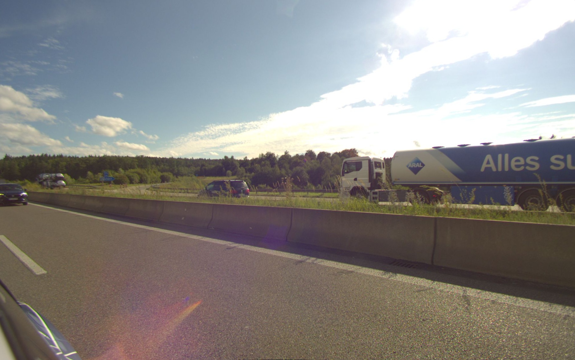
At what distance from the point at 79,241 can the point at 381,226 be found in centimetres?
797

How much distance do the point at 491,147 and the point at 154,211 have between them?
629 inches

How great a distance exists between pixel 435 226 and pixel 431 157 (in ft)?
38.5

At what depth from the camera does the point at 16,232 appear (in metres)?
9.79

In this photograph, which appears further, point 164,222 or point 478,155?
point 478,155

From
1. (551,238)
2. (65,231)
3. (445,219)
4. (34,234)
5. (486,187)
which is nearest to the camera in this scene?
(551,238)

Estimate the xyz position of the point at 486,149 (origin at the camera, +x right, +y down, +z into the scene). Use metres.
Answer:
(9.90, -1.39, 14.53)

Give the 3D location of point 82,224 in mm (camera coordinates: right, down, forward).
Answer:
(-7945, 1749, 11863)

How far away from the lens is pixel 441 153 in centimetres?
1578

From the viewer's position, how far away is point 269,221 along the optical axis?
8.35m

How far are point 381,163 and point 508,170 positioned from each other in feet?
19.8

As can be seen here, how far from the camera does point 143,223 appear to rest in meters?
11.8

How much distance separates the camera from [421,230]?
570 cm

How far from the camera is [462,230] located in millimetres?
5273

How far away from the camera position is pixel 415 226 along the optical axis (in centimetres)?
580

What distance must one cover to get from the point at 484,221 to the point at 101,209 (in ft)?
59.6

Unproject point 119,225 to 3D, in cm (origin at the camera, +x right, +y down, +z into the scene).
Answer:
(-629, 172, 1150)

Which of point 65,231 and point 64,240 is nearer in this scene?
point 64,240

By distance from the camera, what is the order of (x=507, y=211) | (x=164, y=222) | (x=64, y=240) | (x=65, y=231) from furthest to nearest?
(x=164, y=222)
(x=65, y=231)
(x=64, y=240)
(x=507, y=211)

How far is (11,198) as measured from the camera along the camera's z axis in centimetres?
2281

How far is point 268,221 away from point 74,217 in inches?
457

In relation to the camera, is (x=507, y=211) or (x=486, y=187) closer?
(x=507, y=211)

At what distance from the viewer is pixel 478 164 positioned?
14463mm
